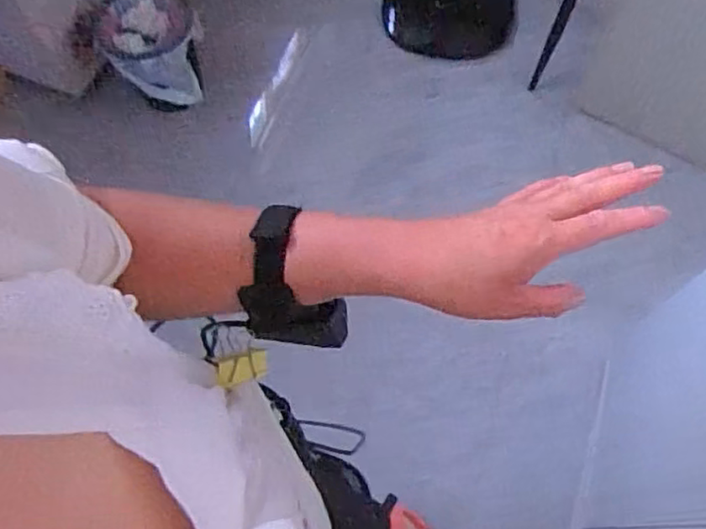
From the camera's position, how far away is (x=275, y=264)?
15.53 inches

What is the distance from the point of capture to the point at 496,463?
4.630 ft

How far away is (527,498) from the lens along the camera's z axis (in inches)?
52.99

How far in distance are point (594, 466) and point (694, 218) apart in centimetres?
68.4

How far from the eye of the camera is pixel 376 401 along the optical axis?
154.9 cm

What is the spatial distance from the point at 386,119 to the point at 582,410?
106.8 cm

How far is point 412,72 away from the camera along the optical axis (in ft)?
6.326

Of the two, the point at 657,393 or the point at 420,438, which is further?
the point at 420,438

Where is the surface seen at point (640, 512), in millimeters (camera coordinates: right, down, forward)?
(541, 466, 1186)

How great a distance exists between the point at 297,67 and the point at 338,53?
15.1 cm

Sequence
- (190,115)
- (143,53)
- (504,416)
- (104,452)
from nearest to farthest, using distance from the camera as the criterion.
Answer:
(104,452) → (504,416) → (143,53) → (190,115)

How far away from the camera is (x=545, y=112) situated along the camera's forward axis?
5.856ft

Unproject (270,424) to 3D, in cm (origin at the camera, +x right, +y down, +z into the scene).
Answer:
(-6.0, 11.6, 46.0)

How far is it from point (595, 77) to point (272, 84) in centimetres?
100.5

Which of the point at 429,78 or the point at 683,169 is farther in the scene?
the point at 429,78

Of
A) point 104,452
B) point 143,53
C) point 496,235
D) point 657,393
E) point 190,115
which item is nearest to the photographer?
point 104,452

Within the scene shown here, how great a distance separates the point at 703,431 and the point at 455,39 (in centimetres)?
127.7

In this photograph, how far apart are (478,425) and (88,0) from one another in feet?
4.614

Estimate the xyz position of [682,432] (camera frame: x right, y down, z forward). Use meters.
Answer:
(0.610, 0.309, 1.162)

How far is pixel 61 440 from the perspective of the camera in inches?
9.11

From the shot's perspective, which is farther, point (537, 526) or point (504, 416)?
point (504, 416)

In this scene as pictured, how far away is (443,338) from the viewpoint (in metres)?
1.555

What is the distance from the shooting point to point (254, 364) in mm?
475
